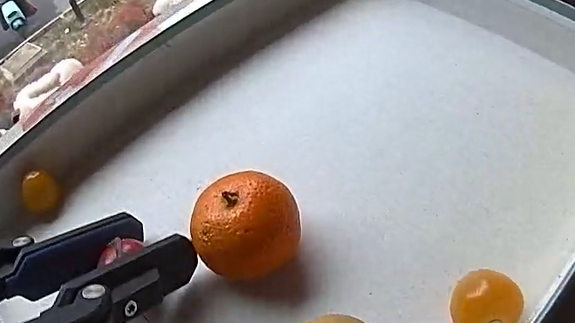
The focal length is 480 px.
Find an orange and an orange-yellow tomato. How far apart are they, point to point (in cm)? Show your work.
Orange: at (246, 219), depth ≈ 14.9 cm
Orange-yellow tomato: at (486, 303), depth ≈ 13.7 cm
Difference across the image ≈ 7.7 cm
Depth difference = 14.9 − 13.7 = 1.2 cm
Distance = √(difference across the image² + depth difference²) = √(7.7² + 1.2²) = 7.8 cm
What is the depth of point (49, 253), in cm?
14.6
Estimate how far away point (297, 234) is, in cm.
16.1
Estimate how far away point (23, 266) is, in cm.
13.8
